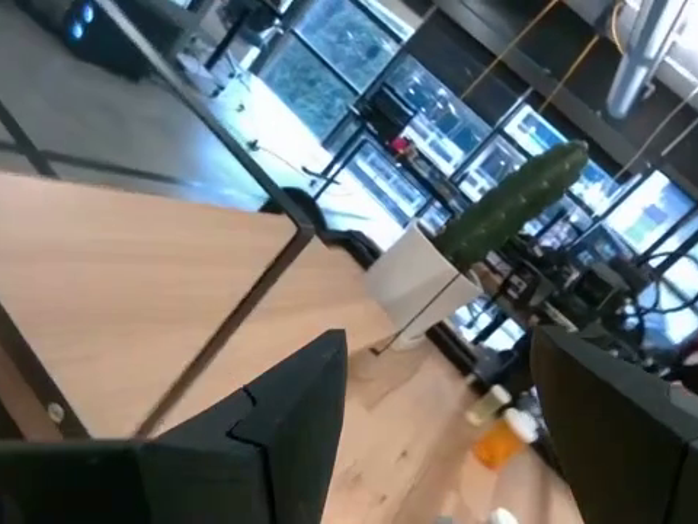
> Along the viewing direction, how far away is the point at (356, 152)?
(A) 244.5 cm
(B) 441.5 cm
B
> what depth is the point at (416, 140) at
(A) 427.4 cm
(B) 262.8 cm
A
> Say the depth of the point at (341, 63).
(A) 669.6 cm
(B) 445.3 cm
B
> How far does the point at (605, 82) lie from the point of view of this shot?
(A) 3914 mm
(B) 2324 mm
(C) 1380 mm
A
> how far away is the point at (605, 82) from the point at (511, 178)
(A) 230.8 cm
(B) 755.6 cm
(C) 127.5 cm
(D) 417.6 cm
D
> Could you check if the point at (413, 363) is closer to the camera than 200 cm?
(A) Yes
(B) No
A
